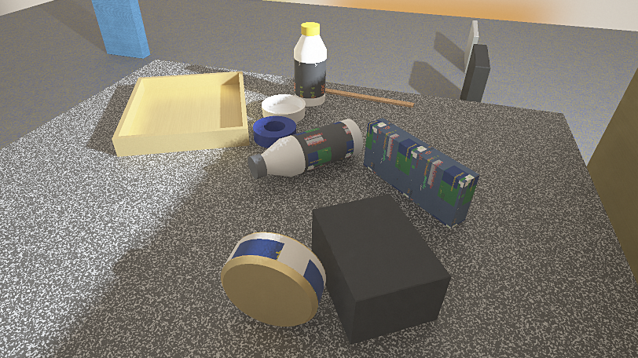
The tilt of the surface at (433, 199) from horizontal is 90 degrees.
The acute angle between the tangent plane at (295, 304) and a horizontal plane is 90 degrees.
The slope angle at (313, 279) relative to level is 60 degrees.
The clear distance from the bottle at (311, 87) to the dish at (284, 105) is 0.8cm.
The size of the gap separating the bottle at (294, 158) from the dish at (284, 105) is 8.7cm.
